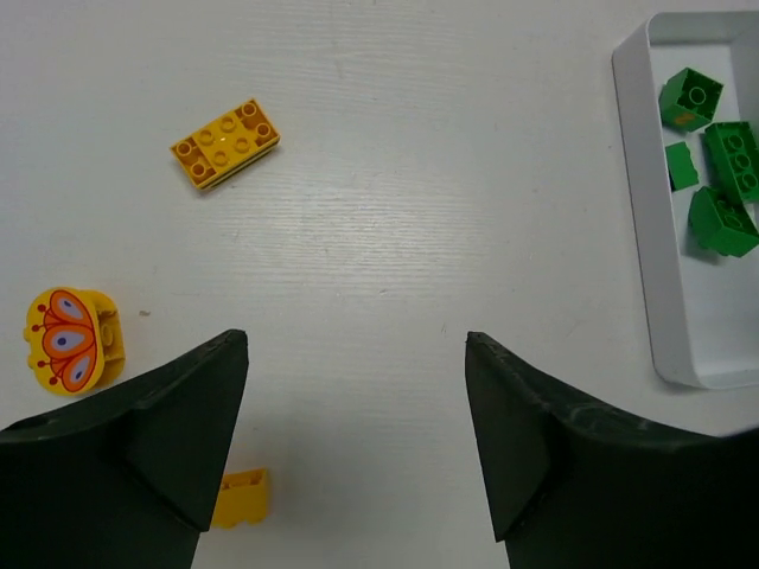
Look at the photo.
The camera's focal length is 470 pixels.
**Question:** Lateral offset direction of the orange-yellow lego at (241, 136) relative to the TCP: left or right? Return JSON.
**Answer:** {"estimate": "left"}

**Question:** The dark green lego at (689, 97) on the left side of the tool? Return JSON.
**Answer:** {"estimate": false}

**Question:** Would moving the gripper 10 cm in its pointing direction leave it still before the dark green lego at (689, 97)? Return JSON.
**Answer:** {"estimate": true}

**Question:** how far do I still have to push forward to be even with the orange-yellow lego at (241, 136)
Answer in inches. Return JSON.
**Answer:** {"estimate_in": 7.1}

